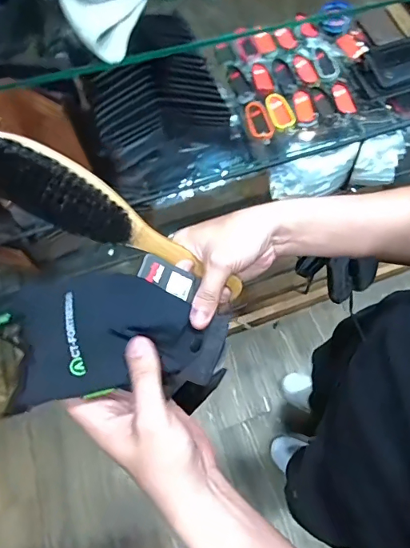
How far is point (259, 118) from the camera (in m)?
0.821
